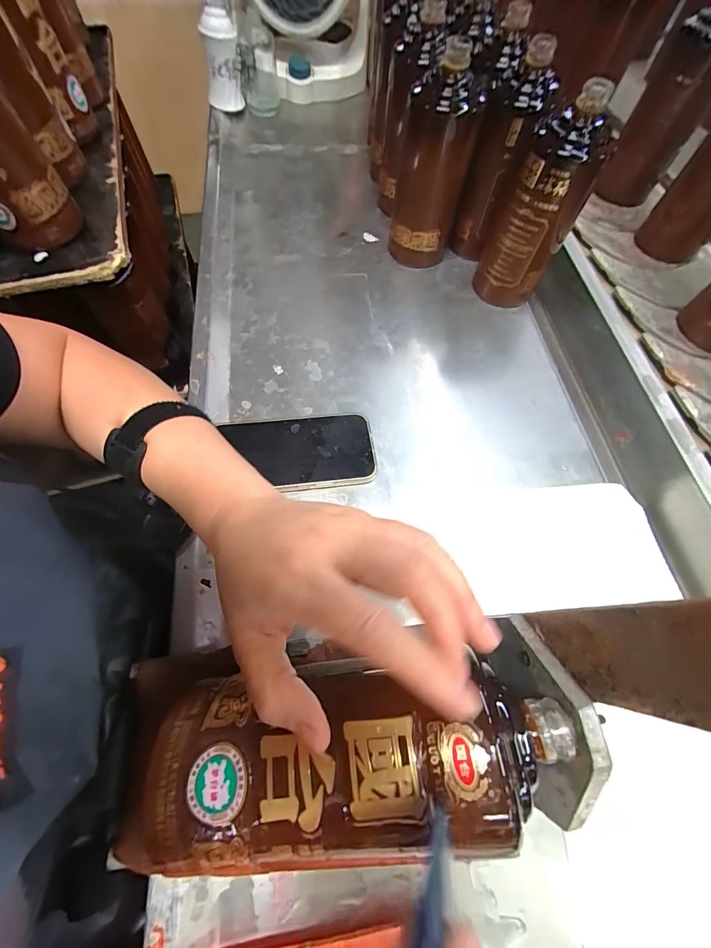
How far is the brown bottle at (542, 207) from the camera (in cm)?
39.3
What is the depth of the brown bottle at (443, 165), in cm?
42.4
